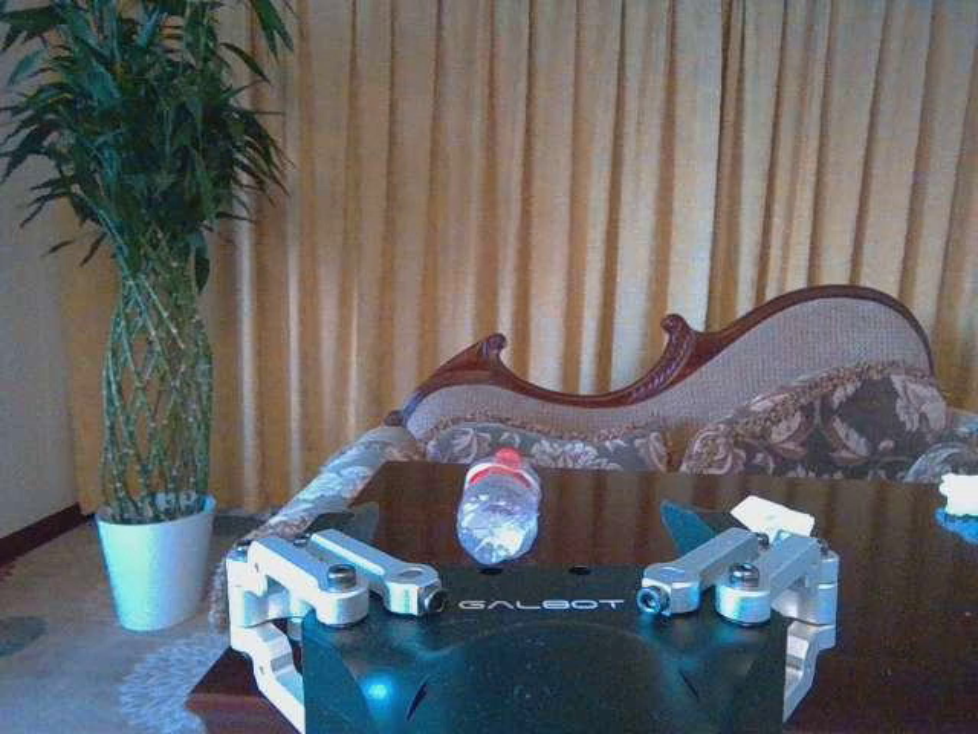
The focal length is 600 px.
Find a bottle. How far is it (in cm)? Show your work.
Location: (497, 508)
Edge pixels: (458, 503), (539, 511)
Size in the image = √((539 - 458)² + (511 - 503)²) = 81 px
Real size ≈ 6.6 cm
Depth = focal length · real size / size in the image = 600 · 6.6 / 81 = 48.9 cm
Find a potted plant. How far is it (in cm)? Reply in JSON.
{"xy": [155, 306], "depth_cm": 177.1}
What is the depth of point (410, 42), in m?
2.32
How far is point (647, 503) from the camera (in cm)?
63.5
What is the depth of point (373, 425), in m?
2.53
